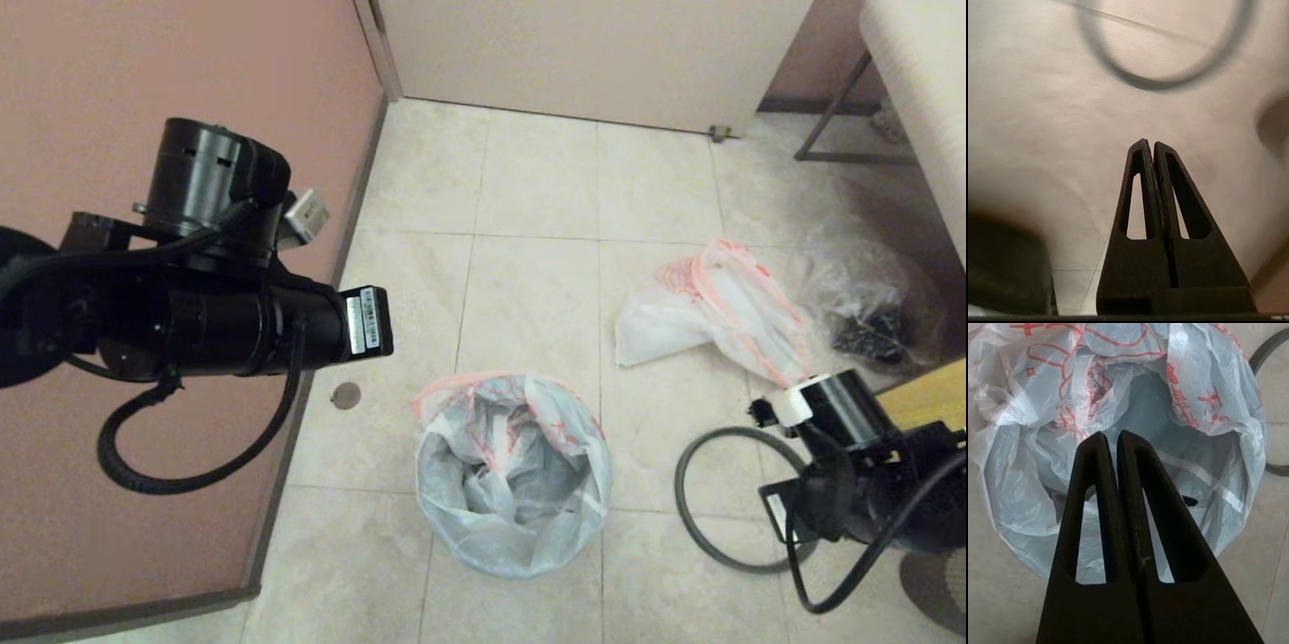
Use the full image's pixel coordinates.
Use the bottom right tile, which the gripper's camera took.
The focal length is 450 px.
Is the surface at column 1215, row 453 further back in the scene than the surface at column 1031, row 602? no
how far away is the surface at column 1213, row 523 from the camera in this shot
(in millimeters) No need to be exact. I'd say 434mm.
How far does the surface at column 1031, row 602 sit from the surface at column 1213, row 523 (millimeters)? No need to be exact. Looks like 391mm.
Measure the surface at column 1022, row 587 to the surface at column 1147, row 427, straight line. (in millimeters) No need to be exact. About 350mm.
